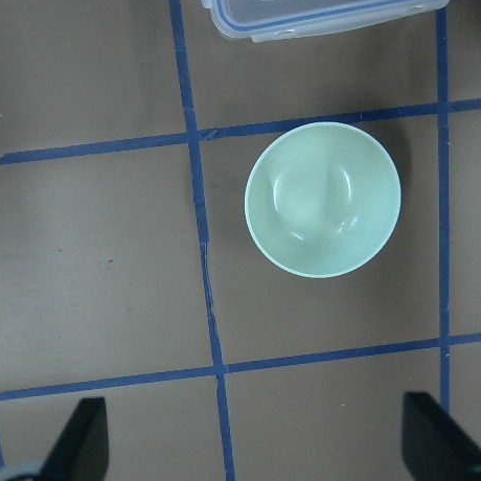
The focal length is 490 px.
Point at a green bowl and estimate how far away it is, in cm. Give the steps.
Pixel: (321, 201)
Edges: (244, 200), (401, 200)
Size in pixels = 401 - 244 = 157 px
Physical size ≈ 13.5 cm
Distance from the camera = focal length × physical size / size in pixels = 490 × 13.5 / 157 = 42.1 cm
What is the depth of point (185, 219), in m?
0.471
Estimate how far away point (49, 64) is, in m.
0.436
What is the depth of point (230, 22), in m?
0.362
